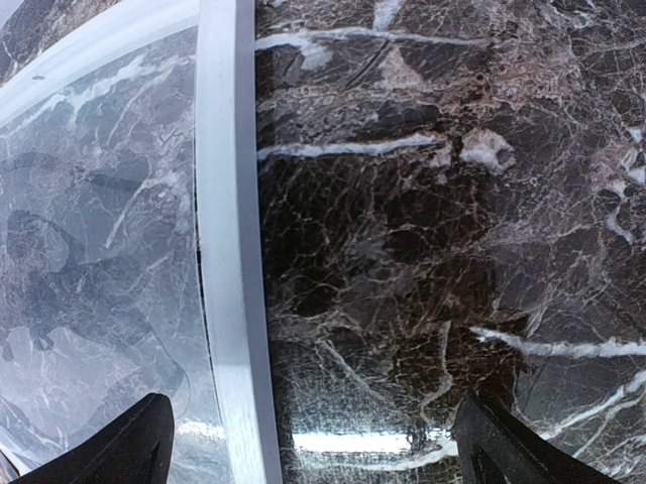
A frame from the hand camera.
Query: In this wrist-cam shot, is the pane at <104, 330> on the left or the right side of the fingers? Answer in a sentence.
Result: With the gripper as reference, the pane at <104, 330> sits to the left.
Query: Would the pane at <104, 330> remain out ahead of the end effector after it moves 10 cm forward? Return a boolean.
Result: False
